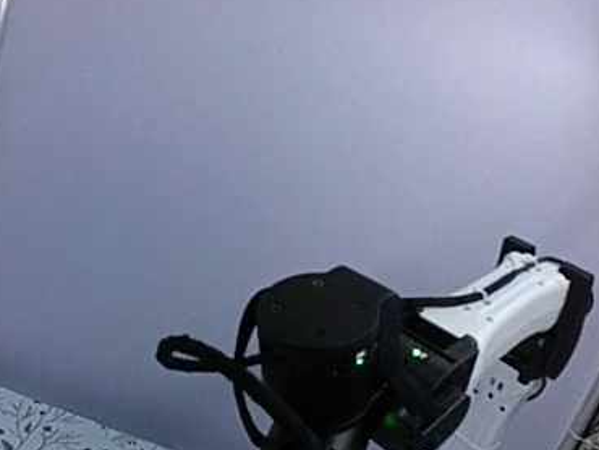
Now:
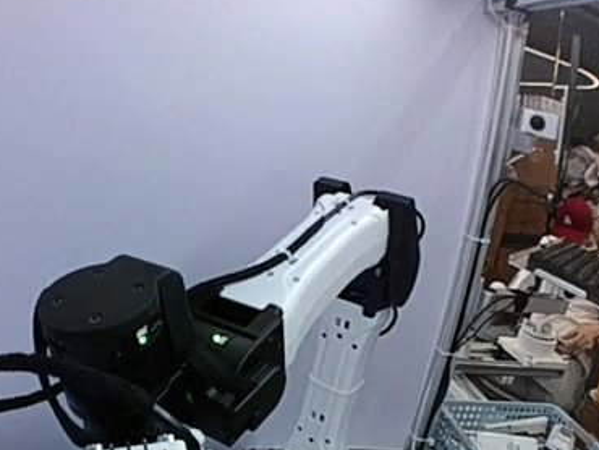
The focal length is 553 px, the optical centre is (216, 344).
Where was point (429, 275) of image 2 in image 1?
[580, 359]
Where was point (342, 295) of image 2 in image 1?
[505, 356]
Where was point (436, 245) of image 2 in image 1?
[592, 329]
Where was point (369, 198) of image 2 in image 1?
[555, 265]
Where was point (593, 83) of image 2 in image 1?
out of view
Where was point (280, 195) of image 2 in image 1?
[460, 246]
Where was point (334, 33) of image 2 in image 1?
[539, 100]
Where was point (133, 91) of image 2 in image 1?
[342, 115]
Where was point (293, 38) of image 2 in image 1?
[500, 97]
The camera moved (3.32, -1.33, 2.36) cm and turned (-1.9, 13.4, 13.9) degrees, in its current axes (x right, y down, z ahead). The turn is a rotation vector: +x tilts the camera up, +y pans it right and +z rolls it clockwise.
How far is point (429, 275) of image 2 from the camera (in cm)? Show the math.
Match in image 1: (580, 359)
Lens distortion: too large to triangulate
Depth by eye ≈ 76.6 cm
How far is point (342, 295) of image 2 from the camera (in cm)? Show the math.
Match in image 1: (505, 356)
Lens distortion: too large to triangulate
Depth by eye ≈ 52.5 cm
